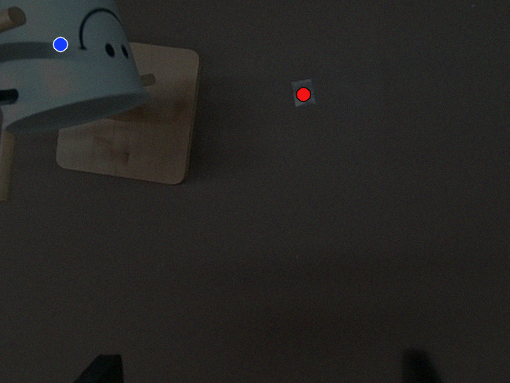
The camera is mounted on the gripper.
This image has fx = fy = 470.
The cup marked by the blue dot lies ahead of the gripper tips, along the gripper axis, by 12.9 cm.
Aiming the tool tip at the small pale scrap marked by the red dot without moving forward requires 1.9 cm right and 13.3 cm up.
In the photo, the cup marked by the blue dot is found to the left of the gripper.
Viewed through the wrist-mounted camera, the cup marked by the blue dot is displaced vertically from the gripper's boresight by 13.6 cm up.
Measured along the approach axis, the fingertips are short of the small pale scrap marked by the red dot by 39.9 cm.
